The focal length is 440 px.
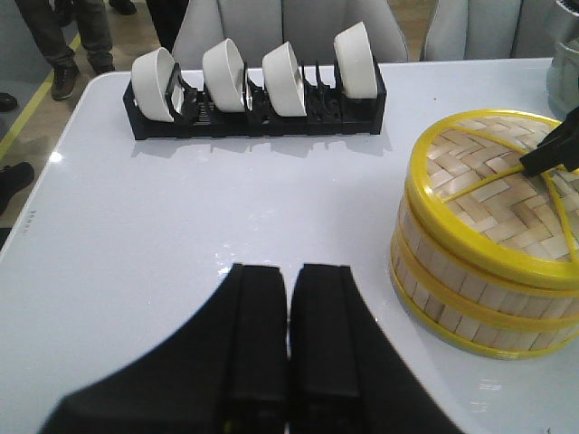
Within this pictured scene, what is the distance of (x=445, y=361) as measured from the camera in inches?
17.88

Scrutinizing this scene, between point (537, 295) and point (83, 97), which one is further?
point (83, 97)

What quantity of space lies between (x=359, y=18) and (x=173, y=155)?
49.5 centimetres

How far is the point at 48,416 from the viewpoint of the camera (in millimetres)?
421

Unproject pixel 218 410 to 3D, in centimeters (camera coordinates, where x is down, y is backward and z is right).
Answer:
(3.0, -6.3, -1.0)

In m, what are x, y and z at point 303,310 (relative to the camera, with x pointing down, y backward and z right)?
(0.024, -0.094, 0.003)

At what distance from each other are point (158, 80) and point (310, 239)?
33.5 cm

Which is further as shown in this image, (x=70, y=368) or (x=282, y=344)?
(x=70, y=368)

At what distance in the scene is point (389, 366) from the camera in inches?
3.09

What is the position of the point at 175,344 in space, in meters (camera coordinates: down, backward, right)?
(0.026, -0.078, -0.020)

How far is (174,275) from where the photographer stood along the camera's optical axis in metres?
0.532

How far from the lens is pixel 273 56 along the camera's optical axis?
2.204ft

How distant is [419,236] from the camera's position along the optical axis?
431mm

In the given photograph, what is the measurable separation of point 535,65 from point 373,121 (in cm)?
40.5

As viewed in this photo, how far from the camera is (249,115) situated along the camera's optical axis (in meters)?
0.707

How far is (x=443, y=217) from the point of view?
39.8cm

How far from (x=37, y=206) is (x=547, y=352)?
0.648m

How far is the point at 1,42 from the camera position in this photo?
2.724m

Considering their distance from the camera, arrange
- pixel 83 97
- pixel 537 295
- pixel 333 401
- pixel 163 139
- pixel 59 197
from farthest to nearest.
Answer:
pixel 83 97 → pixel 163 139 → pixel 59 197 → pixel 537 295 → pixel 333 401

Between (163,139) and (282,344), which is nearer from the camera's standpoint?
(282,344)

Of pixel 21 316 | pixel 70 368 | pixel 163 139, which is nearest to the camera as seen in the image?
pixel 70 368

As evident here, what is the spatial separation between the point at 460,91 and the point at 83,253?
674 mm

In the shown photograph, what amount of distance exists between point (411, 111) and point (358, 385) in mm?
745
